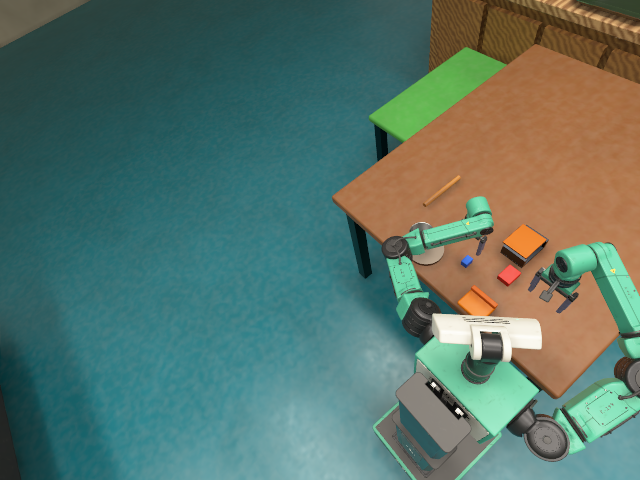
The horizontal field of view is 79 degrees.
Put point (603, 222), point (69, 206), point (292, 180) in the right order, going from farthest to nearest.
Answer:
point (69, 206)
point (292, 180)
point (603, 222)

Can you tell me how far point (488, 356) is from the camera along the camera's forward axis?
0.77 metres

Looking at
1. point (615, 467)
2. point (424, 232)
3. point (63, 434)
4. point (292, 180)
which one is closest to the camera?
point (424, 232)

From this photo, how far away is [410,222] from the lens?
1.71 m

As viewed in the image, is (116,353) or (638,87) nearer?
(638,87)

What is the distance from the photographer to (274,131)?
3.43 metres

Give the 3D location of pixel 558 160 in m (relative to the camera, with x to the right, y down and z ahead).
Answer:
(1.070, -0.357, 1.733)

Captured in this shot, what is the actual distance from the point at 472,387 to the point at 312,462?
4.626 feet

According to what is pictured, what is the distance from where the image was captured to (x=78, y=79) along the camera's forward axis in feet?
14.97

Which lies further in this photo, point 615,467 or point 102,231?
point 102,231

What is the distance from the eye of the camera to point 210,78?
13.322 ft

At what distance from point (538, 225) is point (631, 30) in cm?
126.0

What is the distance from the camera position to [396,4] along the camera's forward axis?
4.14m

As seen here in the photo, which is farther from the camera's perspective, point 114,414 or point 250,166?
point 250,166

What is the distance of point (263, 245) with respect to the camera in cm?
280.5

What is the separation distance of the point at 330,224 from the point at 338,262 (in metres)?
0.32

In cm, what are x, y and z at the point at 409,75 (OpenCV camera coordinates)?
(80.9, -148.7, 349.2)

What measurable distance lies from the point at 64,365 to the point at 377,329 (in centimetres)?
210.0

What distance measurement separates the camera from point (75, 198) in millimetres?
3460

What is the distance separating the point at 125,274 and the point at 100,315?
0.33 metres

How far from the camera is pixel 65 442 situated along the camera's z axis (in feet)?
7.60

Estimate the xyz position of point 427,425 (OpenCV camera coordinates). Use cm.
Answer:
(24.4, 42.0, 87.6)

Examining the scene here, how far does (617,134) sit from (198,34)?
444.6 cm
